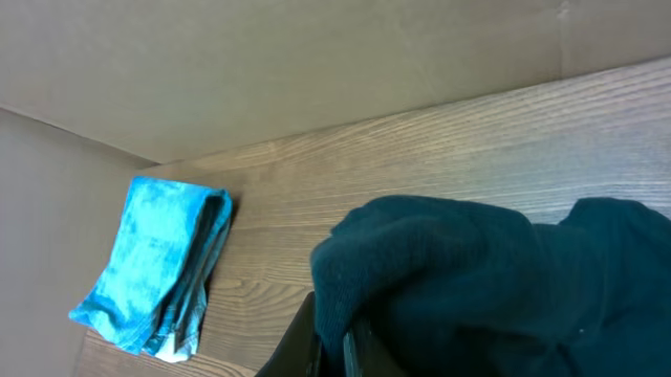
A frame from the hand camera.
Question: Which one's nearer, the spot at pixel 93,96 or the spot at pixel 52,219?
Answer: the spot at pixel 93,96

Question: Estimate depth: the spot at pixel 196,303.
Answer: 56.6 cm

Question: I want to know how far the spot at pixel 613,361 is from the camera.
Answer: 28.3 cm

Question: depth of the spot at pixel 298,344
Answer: 6.4 cm

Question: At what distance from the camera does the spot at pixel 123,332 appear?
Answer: 50.5 cm

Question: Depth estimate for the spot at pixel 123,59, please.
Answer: 44.0 cm

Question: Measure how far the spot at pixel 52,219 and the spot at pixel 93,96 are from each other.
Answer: 36.8 cm

